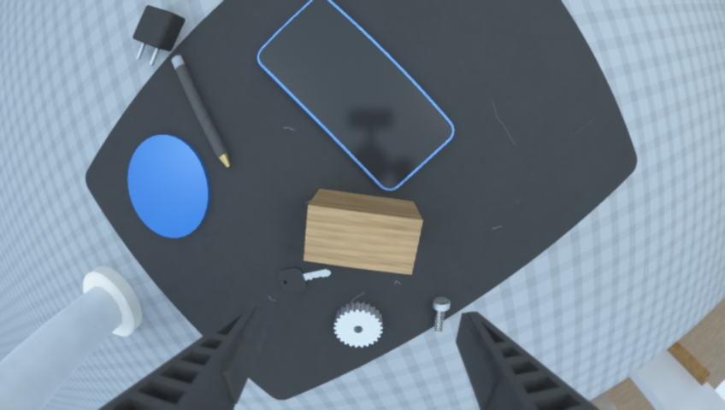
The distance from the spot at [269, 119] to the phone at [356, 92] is 7 centimetres.
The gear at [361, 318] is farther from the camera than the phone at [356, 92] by 4 centimetres.
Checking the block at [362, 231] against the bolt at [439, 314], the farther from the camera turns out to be the bolt.
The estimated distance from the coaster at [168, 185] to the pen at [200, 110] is 8 centimetres.
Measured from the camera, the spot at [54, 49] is 21 centimetres away.
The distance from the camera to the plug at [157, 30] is 19 centimetres.
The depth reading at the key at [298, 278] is 27 centimetres.
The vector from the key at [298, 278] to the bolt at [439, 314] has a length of 13 centimetres.
